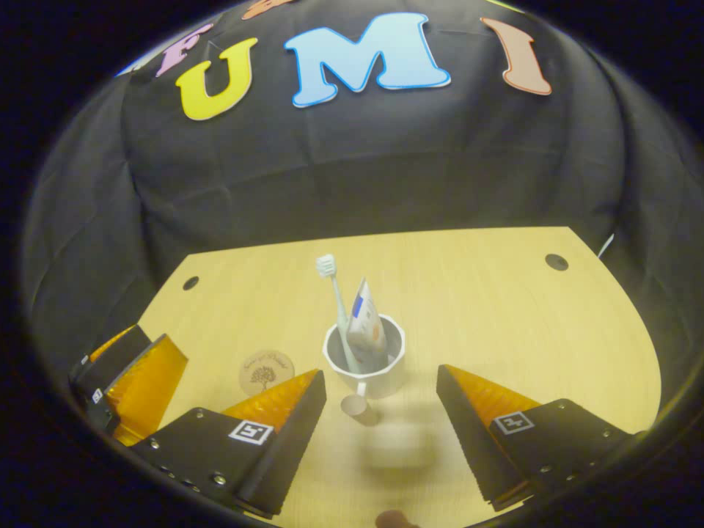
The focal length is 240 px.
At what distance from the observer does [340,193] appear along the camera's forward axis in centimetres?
54.0

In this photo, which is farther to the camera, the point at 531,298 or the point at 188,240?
the point at 188,240

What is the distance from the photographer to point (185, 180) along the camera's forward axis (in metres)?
0.57

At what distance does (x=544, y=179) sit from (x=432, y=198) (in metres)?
0.30

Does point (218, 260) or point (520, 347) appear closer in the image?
point (520, 347)

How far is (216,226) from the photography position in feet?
2.21

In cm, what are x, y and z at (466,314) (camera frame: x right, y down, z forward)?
(16.8, 8.4, 30.9)

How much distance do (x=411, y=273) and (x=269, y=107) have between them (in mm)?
543

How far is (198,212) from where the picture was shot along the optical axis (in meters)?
0.65

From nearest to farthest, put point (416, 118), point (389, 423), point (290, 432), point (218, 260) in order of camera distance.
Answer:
point (290, 432)
point (389, 423)
point (416, 118)
point (218, 260)

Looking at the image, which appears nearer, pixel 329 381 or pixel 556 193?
pixel 329 381

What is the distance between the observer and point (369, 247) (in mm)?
493

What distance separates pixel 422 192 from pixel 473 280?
26.1 cm

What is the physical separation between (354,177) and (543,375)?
0.55 meters

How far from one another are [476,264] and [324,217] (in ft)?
1.27

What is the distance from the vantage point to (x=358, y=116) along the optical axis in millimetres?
406

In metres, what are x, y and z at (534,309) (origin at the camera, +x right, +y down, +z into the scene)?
(0.285, 0.079, 0.280)

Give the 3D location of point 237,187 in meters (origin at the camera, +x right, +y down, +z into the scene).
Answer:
(-0.328, -0.244, 0.575)

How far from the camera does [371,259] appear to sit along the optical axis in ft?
1.49

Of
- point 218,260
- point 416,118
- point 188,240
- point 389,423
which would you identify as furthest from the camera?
point 188,240

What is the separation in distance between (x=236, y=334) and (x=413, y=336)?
290mm

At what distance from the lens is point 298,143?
18.54 inches

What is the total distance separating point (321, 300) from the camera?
0.39 meters
